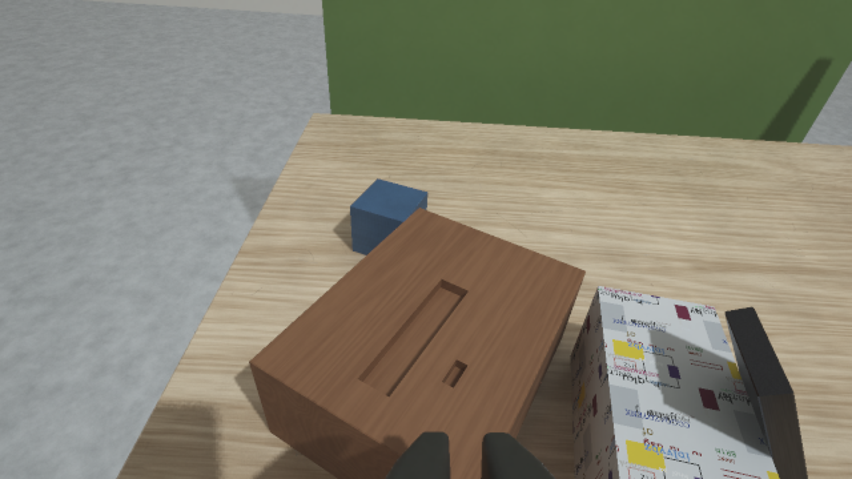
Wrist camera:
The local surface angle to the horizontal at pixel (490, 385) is 0°.
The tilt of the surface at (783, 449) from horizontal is 90°.
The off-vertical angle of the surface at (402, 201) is 90°.
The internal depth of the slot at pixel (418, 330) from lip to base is 0.6 cm.
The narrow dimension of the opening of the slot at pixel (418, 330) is 1.7 cm.
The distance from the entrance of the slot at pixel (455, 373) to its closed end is 0.5 cm.
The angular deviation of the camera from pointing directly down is 52°.
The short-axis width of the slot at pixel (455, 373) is 0.6 cm.
